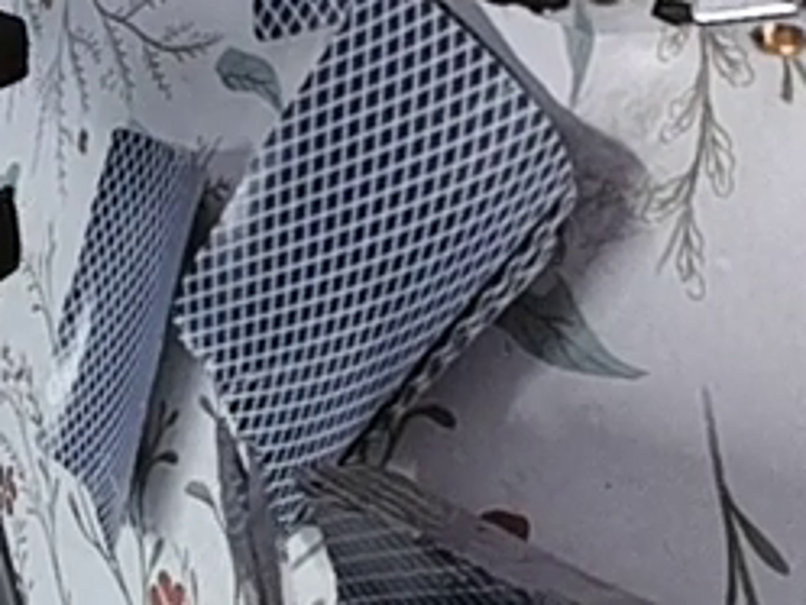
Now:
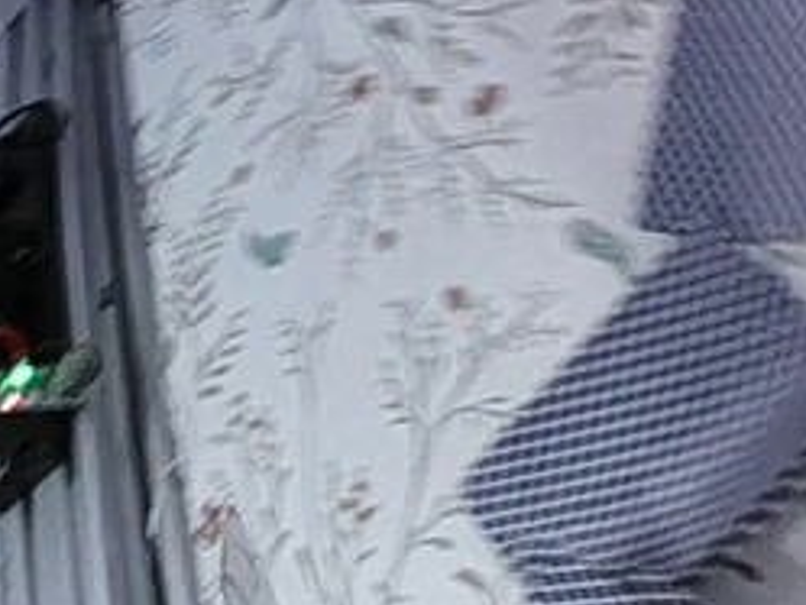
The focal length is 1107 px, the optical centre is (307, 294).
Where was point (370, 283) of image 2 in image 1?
[77, 191]
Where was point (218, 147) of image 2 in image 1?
out of view
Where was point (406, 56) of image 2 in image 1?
out of view
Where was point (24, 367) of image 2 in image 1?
out of view
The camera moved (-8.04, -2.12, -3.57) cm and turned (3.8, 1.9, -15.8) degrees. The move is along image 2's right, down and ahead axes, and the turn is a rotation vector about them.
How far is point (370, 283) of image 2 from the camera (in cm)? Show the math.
In image 1: (77, 191)
Lens distortion: small
Without the rotation = (77, 191) rotated by (-3.8, -1.9, 15.8) degrees = (67, 200)
Parallax in x = 67 - 370 = -303 px
Pixels from centre = 67 - 307 = -240 px
Depth = (focal length * move right - pixels from centre * move ahead) / parallax = (1107 * (-8.04) - (-240) * (-3.57)) / (-303) = (-8900.28 - 856.8) / (-303) = -9757.08 / (-303) = 32.2 cm
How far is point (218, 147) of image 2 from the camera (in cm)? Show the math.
In image 1: out of view, so can't triangulate
Depth by eye ~ 40.5 cm
